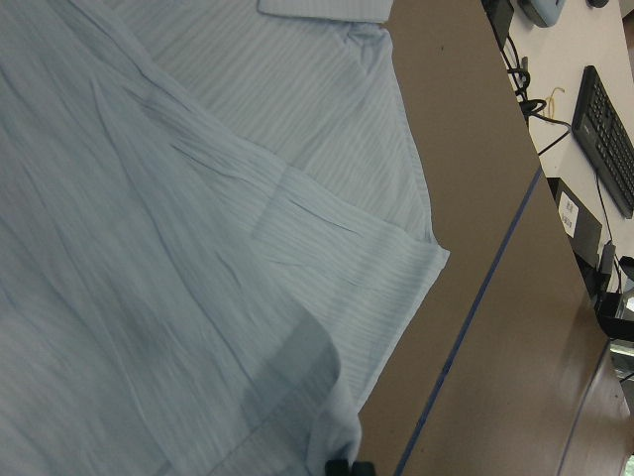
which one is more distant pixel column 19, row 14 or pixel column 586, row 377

pixel column 586, row 377

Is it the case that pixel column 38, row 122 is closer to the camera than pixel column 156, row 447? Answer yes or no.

yes

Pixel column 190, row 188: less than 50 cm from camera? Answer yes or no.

yes

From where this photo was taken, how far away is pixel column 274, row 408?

24.5 cm

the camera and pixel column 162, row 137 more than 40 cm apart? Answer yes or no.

no

